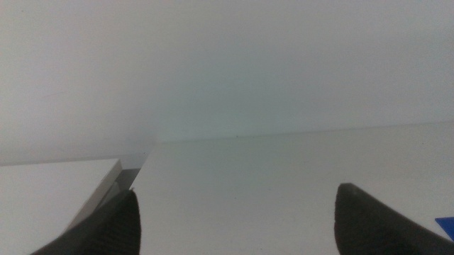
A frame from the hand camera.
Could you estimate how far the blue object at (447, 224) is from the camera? About 0.381 m
